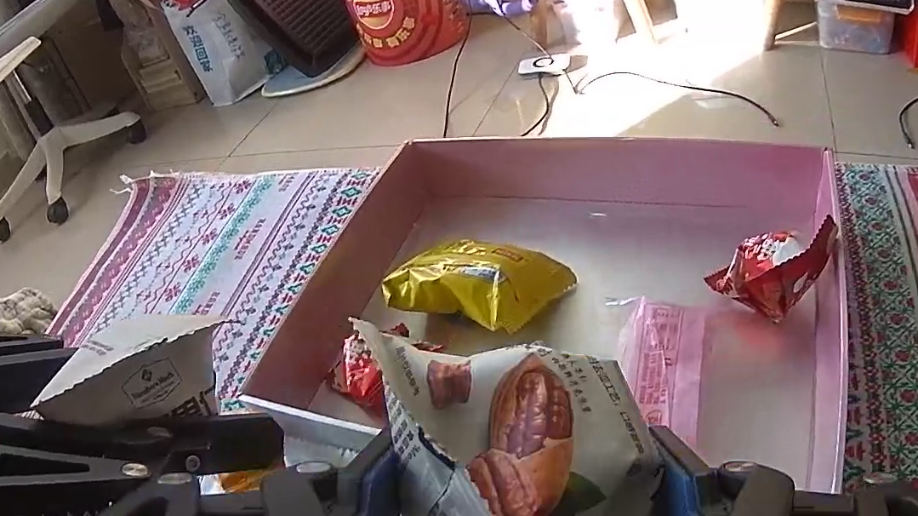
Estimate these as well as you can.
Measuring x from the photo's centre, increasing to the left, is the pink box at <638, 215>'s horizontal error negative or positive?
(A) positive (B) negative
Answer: (B) negative
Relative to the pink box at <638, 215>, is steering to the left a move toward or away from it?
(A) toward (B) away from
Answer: (B) away from
